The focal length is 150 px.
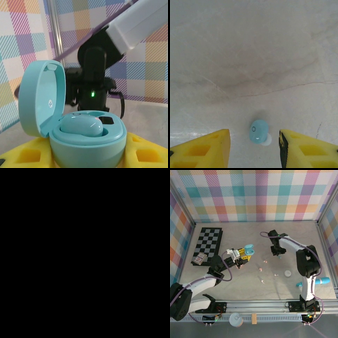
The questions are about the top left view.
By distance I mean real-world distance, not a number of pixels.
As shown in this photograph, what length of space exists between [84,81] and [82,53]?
48 mm

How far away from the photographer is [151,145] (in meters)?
0.07

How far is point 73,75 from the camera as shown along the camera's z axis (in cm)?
26.3

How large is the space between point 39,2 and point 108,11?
1.122 feet

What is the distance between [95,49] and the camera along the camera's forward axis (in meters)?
0.22

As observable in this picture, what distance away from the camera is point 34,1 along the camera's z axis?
0.72 meters

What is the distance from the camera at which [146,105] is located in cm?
63.0

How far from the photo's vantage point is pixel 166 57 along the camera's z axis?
2.109 ft

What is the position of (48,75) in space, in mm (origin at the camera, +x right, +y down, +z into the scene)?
(-21, -5, 91)

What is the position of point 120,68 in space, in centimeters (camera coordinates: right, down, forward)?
(18.6, -7.9, 75.7)

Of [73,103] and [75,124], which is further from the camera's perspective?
[73,103]

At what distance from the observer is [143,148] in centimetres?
6.7

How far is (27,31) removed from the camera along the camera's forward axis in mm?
695

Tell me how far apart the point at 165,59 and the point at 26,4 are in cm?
66.6

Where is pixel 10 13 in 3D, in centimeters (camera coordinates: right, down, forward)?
(-29.9, -28.8, 61.7)

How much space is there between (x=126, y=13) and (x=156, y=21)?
0.05 metres

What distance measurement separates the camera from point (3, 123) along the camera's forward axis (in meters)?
0.61

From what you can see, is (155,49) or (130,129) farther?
(155,49)

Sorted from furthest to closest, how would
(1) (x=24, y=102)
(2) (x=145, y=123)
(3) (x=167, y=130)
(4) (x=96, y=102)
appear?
(2) (x=145, y=123) > (3) (x=167, y=130) > (4) (x=96, y=102) > (1) (x=24, y=102)

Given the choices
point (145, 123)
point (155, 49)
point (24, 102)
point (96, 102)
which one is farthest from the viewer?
point (155, 49)

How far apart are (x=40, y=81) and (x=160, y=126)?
51.1cm

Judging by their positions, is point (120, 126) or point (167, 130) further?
point (167, 130)

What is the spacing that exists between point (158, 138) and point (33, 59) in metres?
0.62
